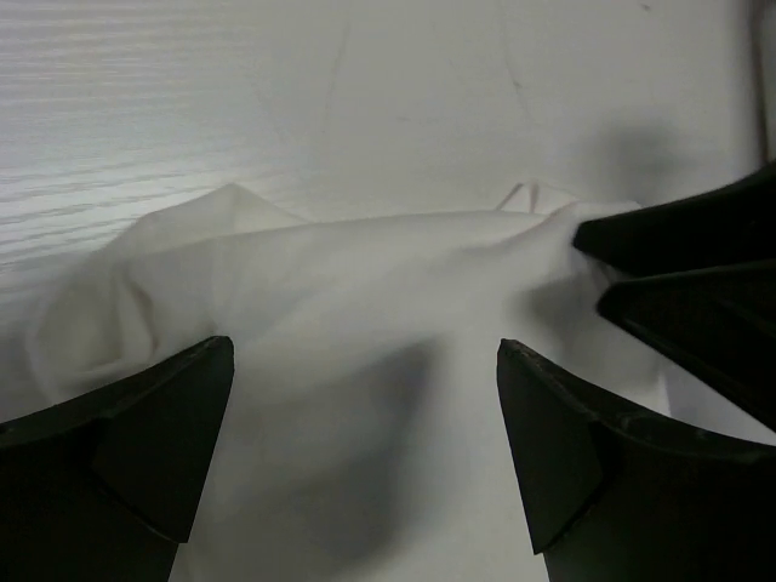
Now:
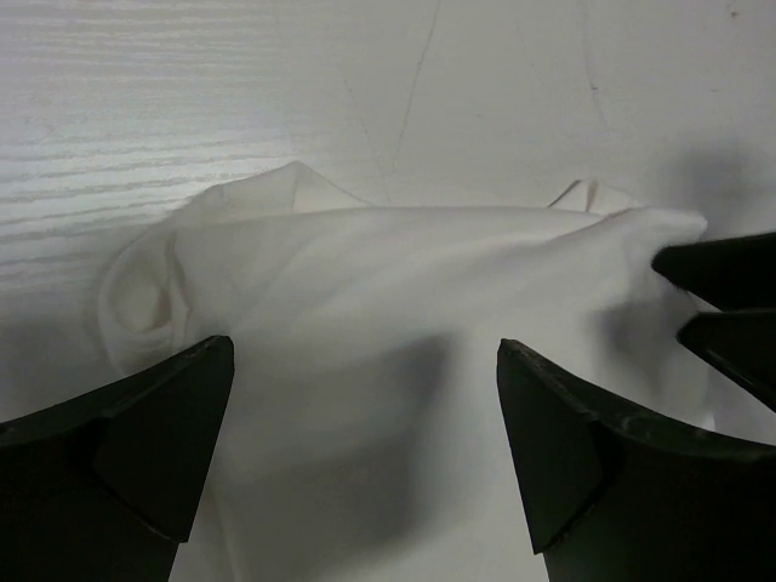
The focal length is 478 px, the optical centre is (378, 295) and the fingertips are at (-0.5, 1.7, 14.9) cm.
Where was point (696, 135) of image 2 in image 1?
[625, 125]
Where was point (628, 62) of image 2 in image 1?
[550, 57]
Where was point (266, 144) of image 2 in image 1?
[178, 163]
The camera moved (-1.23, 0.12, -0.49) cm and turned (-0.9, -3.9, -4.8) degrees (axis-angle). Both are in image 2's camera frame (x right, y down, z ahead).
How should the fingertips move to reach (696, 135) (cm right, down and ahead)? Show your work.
Match in image 1: (625, 125)
Lens distortion: small, but the point shifts too little to triangulate reliably
Depth by eye ≈ 26.4 cm
Right of the camera ≈ 17.8 cm
Down from the camera ≈ -9.0 cm
Offset = (right, down, depth) - fingertips = (17.8, -9.0, 26.4) - (-0.5, 1.7, 14.9) = (18.3, -10.7, 11.5) cm
Would the fingertips close on that exact spot? no
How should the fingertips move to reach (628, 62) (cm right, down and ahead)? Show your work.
Match in image 1: (550, 57)
Lens distortion: small, but the point shifts too little to triangulate reliably
Depth by eye ≈ 23.4 cm
Right of the camera ≈ 12.4 cm
Down from the camera ≈ -11.6 cm
Offset = (right, down, depth) - fingertips = (12.4, -11.6, 23.4) - (-0.5, 1.7, 14.9) = (12.9, -13.3, 8.5) cm
Would the fingertips close on that exact spot? no
